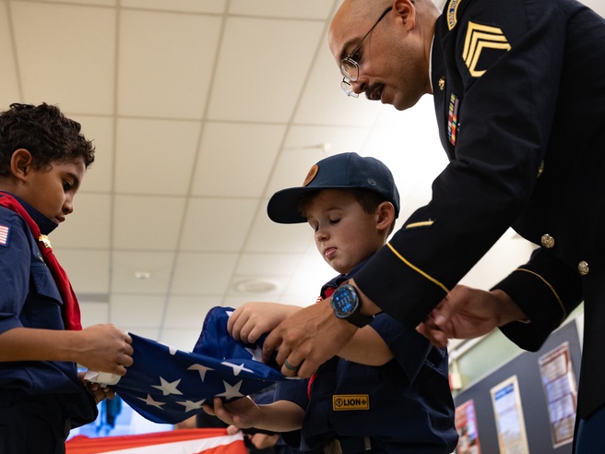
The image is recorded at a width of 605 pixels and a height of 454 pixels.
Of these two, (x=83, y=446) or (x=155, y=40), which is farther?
(x=155, y=40)

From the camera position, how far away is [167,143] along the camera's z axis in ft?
18.6

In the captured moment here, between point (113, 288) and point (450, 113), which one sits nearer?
point (450, 113)

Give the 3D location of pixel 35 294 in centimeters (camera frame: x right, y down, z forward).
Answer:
(-57, 14, 170)

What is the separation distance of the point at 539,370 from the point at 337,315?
5572 mm

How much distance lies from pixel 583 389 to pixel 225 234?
602 centimetres

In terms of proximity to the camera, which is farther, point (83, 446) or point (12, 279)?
point (83, 446)

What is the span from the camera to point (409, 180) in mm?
6334

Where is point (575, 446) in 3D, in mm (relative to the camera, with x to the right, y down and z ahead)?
(412, 330, 1233)

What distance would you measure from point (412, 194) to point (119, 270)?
2987mm

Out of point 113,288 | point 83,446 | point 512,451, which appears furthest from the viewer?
point 113,288

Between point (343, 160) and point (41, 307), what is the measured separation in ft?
2.59

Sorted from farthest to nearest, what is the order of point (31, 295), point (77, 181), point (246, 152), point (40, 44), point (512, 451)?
point (512, 451) → point (246, 152) → point (40, 44) → point (77, 181) → point (31, 295)

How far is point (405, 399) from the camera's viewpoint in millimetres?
1711

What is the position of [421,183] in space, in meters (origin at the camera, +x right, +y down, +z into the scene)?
(0.93, -0.34, 6.37)

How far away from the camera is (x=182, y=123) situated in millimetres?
5442

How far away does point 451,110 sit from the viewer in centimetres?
150

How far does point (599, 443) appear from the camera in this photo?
1138 mm

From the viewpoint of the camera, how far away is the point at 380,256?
1287mm

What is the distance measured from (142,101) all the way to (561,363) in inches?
142

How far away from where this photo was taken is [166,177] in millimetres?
6109

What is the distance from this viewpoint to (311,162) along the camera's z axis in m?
6.06

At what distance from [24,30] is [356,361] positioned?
358 cm
